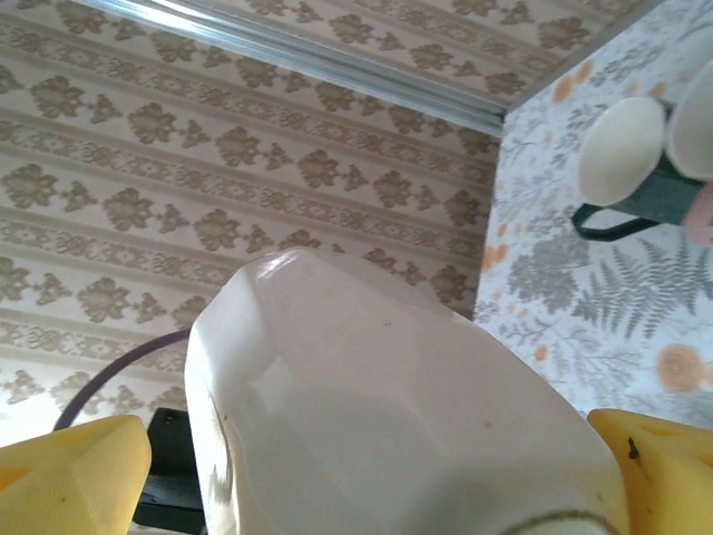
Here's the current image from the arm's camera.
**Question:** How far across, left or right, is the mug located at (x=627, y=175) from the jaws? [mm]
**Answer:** Right by 194 millimetres.

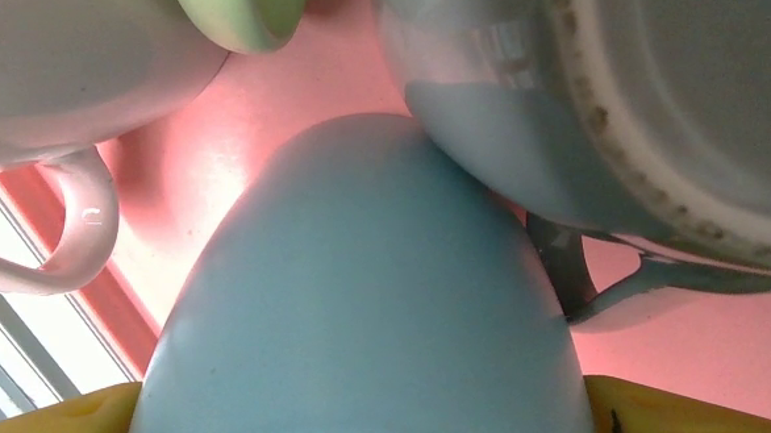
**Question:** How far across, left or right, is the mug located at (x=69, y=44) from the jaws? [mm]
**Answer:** Left by 42 millimetres.

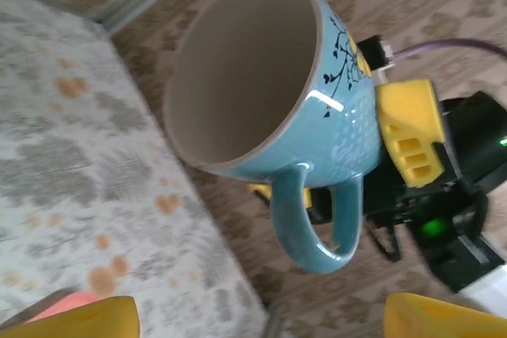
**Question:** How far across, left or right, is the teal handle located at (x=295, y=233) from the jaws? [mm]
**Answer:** Right by 13 millimetres.

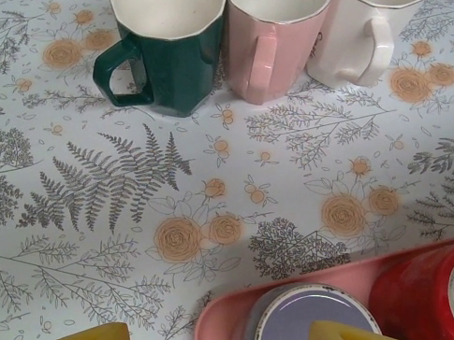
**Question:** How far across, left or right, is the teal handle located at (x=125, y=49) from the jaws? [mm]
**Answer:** Left by 64 millimetres.

